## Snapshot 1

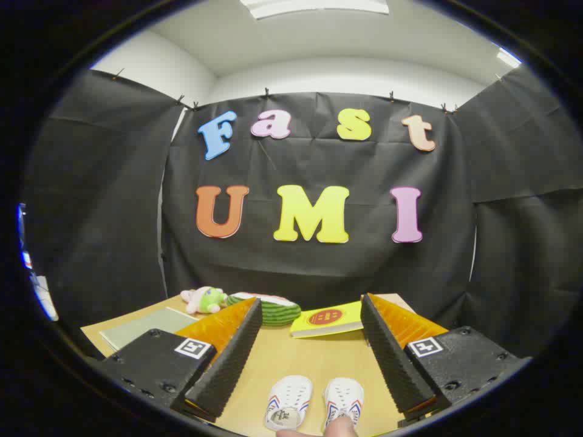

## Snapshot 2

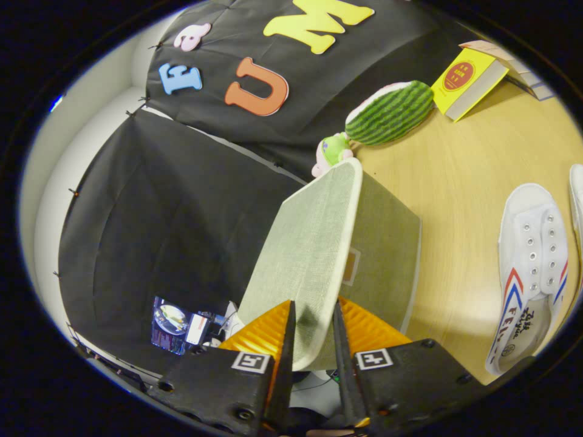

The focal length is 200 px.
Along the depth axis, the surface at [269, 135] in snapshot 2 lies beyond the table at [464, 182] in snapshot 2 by sixty-three centimetres.
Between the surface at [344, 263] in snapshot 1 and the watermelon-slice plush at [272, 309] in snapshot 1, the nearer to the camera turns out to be the watermelon-slice plush at [272, 309] in snapshot 1.
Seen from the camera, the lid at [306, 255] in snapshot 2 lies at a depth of eighteen centimetres.
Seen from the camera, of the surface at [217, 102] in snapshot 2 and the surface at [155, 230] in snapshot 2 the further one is the surface at [155, 230] in snapshot 2.
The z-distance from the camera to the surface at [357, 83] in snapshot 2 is forty-nine centimetres.
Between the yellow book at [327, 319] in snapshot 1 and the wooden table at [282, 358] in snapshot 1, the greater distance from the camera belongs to the yellow book.
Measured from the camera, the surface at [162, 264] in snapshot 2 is eighty-nine centimetres away.
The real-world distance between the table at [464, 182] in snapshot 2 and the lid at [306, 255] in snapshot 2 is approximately twenty-eight centimetres.
